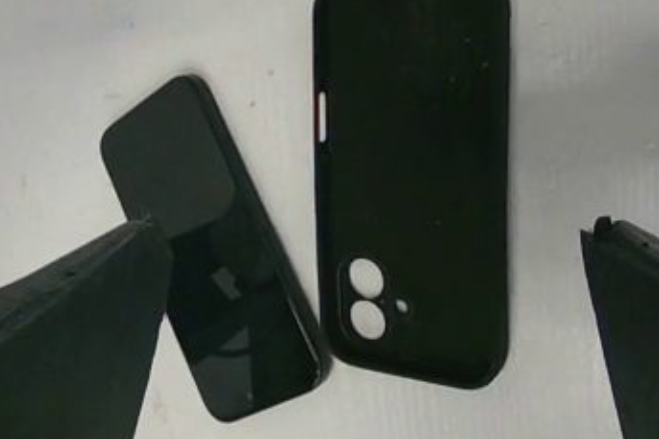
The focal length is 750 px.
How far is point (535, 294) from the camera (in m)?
0.26
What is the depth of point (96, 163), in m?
0.36
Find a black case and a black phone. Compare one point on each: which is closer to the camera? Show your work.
Black case: pixel (409, 43), depth ~ 27.1 cm
Black phone: pixel (242, 321), depth ~ 32.0 cm
Depths: 27.1 < 32.0
Answer: black case
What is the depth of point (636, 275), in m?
0.12
